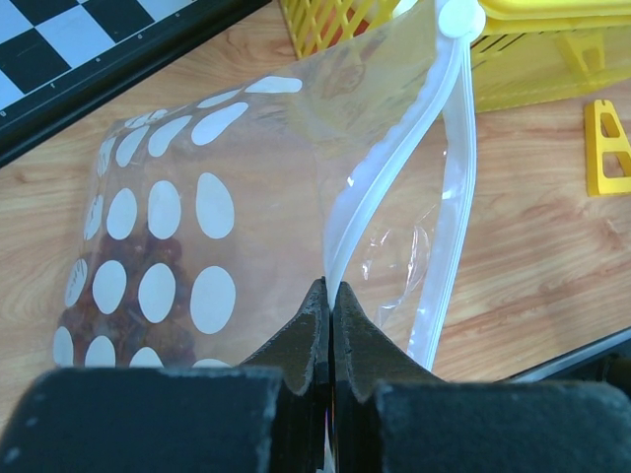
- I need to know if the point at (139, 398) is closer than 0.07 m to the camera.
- Yes
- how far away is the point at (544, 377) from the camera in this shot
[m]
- 0.441 m
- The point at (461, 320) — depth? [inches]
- 16.4 in
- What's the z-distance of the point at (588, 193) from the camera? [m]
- 0.512 m
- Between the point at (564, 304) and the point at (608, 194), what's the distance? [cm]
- 16.8 cm
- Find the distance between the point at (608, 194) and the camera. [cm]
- 52.1 cm
